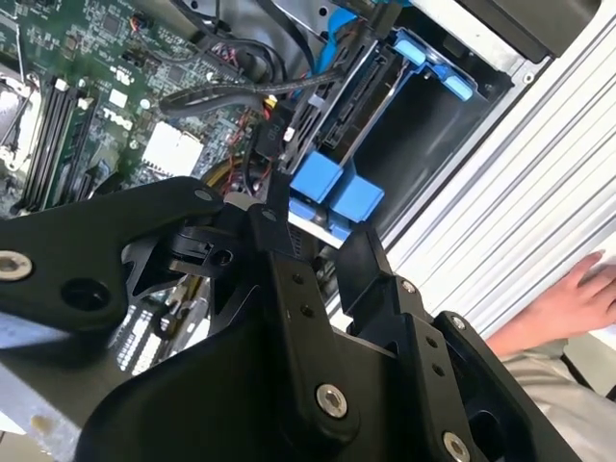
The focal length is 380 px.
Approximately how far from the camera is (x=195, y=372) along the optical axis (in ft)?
0.218

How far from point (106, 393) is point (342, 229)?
18.4 cm

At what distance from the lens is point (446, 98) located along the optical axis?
253mm

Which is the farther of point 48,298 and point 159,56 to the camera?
point 159,56

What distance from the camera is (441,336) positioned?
0.330 ft

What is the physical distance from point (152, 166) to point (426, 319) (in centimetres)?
32.1

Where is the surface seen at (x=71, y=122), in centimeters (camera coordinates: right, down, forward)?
(-20.3, -9.2, 32.6)

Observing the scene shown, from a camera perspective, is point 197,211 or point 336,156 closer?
point 197,211

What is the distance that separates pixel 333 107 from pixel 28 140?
0.306 metres

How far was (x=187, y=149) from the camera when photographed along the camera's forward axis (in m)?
0.353

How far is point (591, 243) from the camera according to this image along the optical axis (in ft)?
1.394

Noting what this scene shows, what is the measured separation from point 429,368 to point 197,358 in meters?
0.051

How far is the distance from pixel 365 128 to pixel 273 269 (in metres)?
0.147

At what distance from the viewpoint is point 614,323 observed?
21.59 inches

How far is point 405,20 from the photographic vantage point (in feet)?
0.603

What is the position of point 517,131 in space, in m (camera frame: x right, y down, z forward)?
(0.200, -0.093, 0.359)

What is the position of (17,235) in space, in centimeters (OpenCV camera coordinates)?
(-5.2, 0.1, 6.8)

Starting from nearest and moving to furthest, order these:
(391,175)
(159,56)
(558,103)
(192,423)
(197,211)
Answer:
(192,423) < (197,211) < (391,175) < (159,56) < (558,103)

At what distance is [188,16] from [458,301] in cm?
41.6

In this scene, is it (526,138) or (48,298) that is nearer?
(48,298)

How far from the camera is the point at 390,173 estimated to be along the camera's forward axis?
27.1 centimetres

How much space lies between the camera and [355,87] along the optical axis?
207 millimetres

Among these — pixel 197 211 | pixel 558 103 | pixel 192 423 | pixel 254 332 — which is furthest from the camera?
pixel 558 103
